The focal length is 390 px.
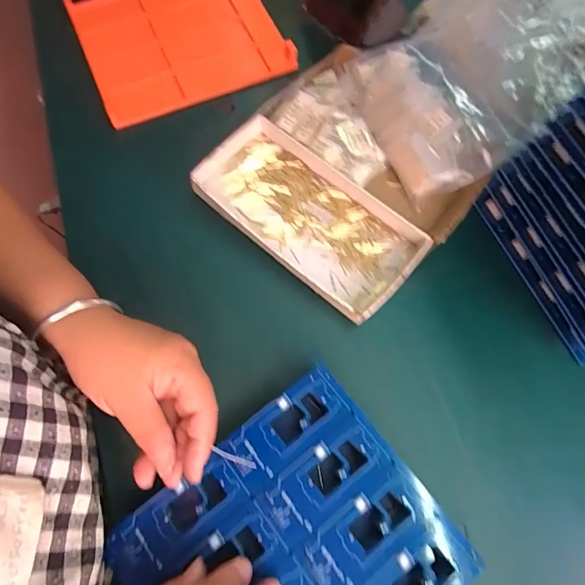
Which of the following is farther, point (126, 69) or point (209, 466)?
point (126, 69)

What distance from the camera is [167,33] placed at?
1.393 ft

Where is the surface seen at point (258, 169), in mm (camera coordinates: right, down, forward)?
(-35, -114, 362)

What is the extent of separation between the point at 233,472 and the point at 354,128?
0.312m

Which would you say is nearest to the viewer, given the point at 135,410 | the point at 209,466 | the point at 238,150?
the point at 135,410

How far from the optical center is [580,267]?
1.028ft

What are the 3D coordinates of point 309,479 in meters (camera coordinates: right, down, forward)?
(0.009, 0.130, 0.264)

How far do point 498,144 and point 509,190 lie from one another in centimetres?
5.2

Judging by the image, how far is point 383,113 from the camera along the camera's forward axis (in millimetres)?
369

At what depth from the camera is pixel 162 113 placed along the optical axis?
38.1cm

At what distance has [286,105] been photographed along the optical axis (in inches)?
14.56

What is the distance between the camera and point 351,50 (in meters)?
0.390

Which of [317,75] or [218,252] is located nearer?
[218,252]

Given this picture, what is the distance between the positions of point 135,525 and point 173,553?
0.103 feet

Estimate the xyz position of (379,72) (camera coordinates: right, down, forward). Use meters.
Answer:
(0.075, -0.201, 0.376)

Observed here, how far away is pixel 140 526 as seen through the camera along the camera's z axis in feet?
0.786

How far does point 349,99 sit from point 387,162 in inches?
2.89

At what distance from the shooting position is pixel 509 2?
0.373m

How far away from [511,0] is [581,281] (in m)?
0.254

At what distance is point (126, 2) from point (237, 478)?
1.644 feet

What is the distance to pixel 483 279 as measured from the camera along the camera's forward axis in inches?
13.97

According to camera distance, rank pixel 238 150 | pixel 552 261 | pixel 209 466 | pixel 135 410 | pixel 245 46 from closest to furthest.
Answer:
pixel 135 410 → pixel 209 466 → pixel 552 261 → pixel 238 150 → pixel 245 46

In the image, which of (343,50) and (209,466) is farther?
(343,50)
